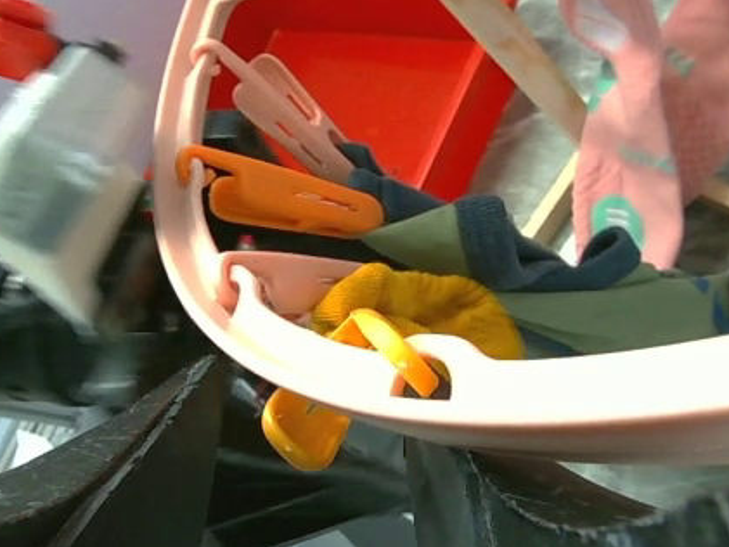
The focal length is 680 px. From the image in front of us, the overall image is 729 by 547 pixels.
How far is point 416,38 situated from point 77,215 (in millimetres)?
604

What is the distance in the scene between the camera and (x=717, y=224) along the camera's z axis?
0.481m

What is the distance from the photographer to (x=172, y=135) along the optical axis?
0.212 m

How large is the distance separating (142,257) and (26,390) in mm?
74

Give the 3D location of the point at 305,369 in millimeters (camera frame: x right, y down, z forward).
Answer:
(-11, 18, 124)

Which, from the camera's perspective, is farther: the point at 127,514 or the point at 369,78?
the point at 369,78

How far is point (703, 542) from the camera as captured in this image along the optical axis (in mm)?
35

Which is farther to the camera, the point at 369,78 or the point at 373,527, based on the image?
the point at 369,78

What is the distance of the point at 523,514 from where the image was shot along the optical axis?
6.8cm

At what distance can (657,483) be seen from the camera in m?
0.452

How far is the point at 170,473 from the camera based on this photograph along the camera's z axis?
10.2 centimetres

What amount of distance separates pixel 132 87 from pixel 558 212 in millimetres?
421

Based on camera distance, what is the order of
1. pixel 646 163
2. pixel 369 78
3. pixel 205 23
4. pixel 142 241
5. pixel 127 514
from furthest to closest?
pixel 369 78 → pixel 646 163 → pixel 205 23 → pixel 142 241 → pixel 127 514

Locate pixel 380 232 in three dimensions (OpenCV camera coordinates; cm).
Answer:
(0.4, -1.2, 20.4)

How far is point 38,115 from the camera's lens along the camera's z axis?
6.54 inches

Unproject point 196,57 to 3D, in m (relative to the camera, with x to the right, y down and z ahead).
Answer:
(-0.057, -0.074, 0.231)

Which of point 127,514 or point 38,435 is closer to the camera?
point 127,514

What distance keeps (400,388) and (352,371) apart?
1.0 cm

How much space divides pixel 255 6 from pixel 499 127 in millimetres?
408

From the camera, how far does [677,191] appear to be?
0.431 meters

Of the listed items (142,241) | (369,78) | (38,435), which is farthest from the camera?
(38,435)

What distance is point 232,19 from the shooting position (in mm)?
858

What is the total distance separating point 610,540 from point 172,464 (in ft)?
0.251
